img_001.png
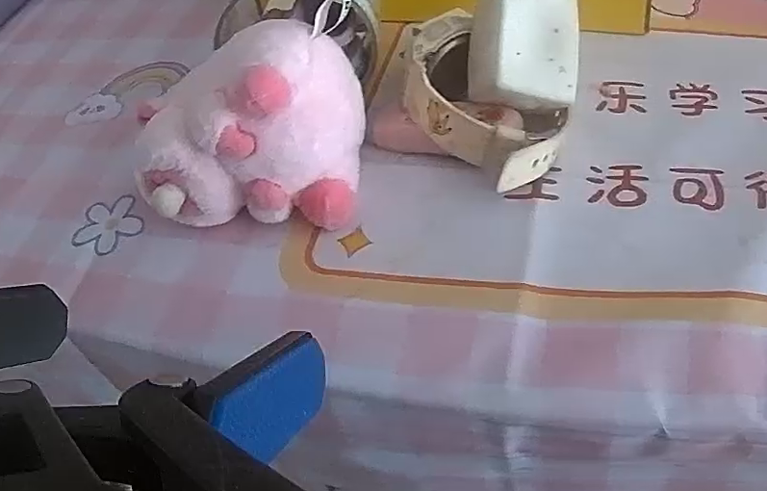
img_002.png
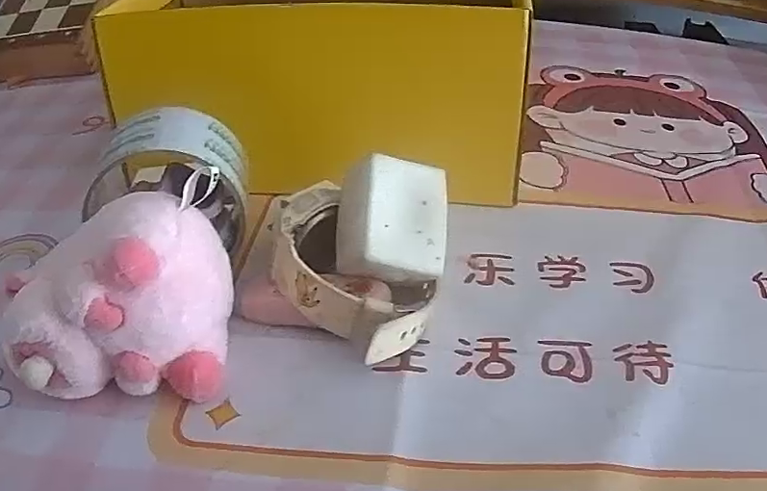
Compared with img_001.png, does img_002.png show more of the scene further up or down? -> up
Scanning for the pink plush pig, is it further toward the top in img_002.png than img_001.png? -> no
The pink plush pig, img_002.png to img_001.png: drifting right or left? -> right
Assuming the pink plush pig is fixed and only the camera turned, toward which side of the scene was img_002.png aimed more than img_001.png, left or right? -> right
